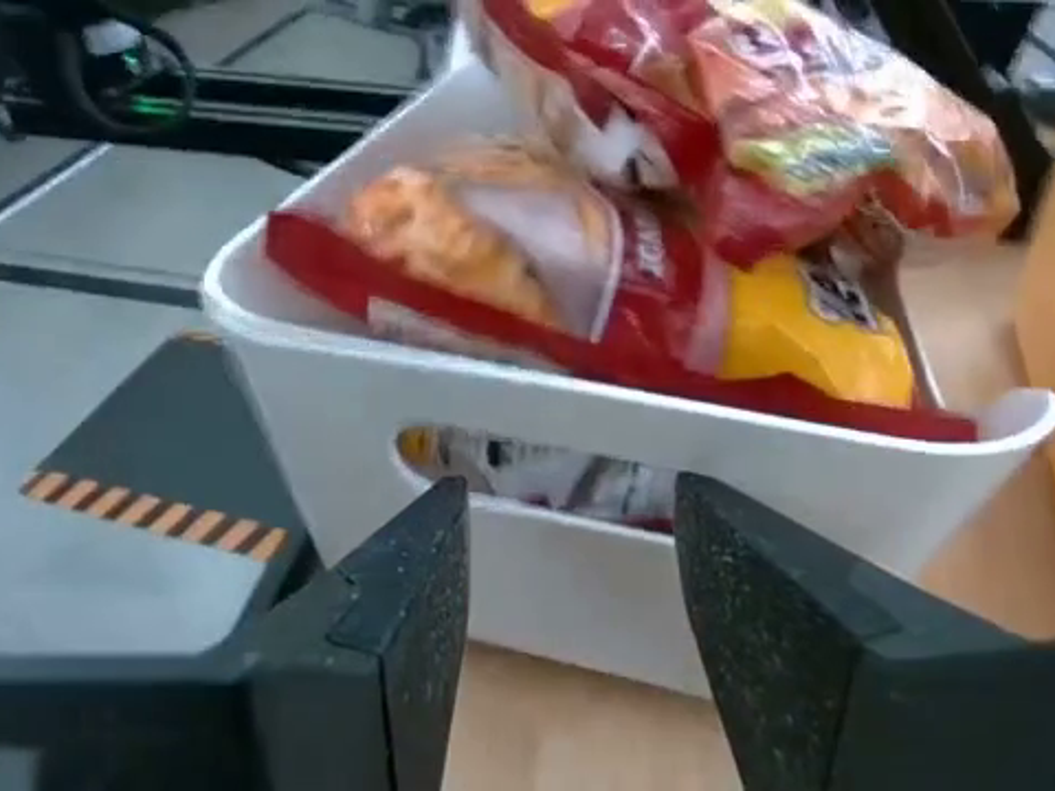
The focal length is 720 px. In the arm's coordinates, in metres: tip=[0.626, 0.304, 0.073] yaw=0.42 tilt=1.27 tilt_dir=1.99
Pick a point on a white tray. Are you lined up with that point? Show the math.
White tray: at (682, 429)
Spot straight below the gripper: (550, 732)
Error right in the picture ≈ 0.017 m
Error up in the picture ≈ 0.006 m
Picture right, in the arm's axes = (cos(yaw), sin(yaw)) = (cos(0.42), sin(0.42)) = (0.913, 0.408)
Picture up, in the arm's axes = (-sin(yaw), cos(yaw)) = (-0.408, 0.913)
Move = error right × picture right + error up × picture up = 0.017 × (0.913, 0.408) + 0.006 × (-0.408, 0.913) = (0.013, 0.012) m
Goal = tip + move = (0.626, 0.304) + (0.013, 0.012) = (0.639, 0.316) m
Distance to move = √(0.013² + 0.012²) = 0.018 m
Lined up (within 0.02 m)? 0.018 < 0.02, so yes
